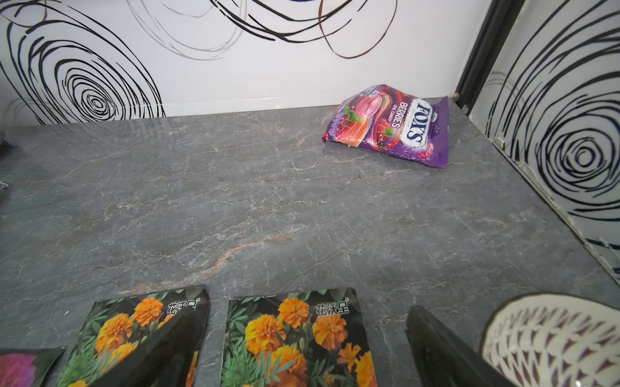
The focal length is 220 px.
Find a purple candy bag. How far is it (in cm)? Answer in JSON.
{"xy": [384, 121], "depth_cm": 30.7}
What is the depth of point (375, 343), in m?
0.166
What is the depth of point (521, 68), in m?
0.319
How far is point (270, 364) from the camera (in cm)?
16.3
